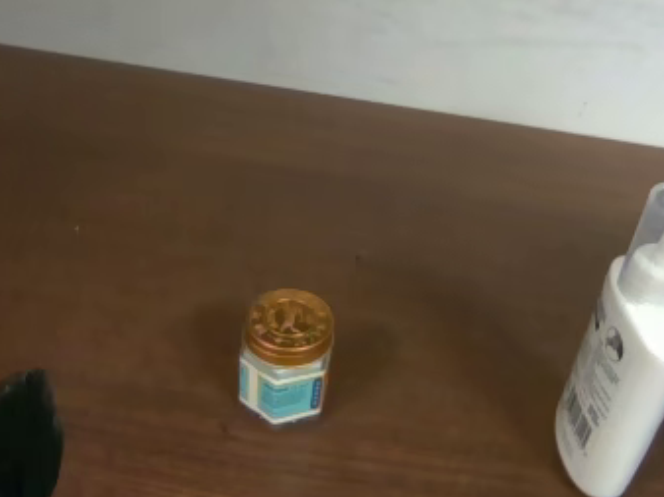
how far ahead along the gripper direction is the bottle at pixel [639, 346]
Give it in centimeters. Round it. 11 cm.
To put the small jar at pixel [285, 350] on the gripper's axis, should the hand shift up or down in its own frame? Down.
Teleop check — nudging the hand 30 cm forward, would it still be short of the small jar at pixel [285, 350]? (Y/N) N.
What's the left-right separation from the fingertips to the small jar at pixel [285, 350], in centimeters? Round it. Left 4 cm.
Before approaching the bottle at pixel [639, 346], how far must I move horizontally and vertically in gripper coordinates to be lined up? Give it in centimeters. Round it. Right 10 cm, then down 9 cm.
